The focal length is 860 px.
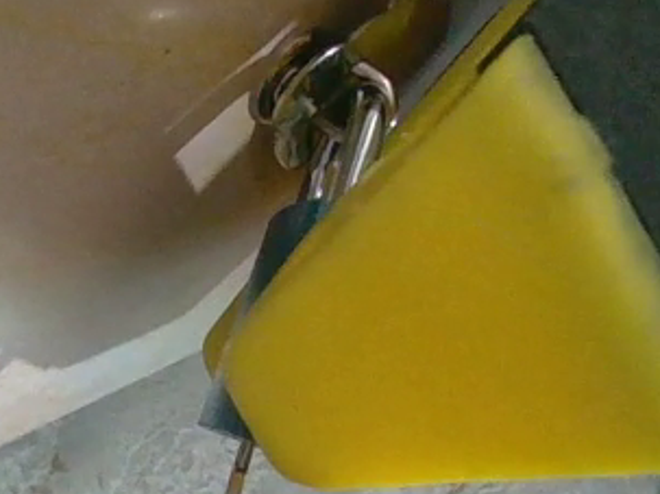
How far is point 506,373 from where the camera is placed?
75 mm

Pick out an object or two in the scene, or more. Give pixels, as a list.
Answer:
- key ring (327, 103)

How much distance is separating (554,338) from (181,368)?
0.172 m

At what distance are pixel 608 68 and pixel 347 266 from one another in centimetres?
2.7

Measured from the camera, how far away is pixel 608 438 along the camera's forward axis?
2.83 inches

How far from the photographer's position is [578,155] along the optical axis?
0.223 feet

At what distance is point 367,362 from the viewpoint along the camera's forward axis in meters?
0.079

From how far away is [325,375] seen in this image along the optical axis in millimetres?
81

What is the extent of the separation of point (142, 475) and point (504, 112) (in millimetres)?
162

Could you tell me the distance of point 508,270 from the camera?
0.073 metres

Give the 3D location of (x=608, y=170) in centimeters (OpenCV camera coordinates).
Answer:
(2.0, -0.6, 6.7)

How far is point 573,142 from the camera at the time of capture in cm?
6.8

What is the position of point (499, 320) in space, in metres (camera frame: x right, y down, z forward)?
(0.014, 0.006, 0.074)

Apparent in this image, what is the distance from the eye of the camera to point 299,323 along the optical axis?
81 millimetres

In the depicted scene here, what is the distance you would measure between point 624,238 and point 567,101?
0.011 m
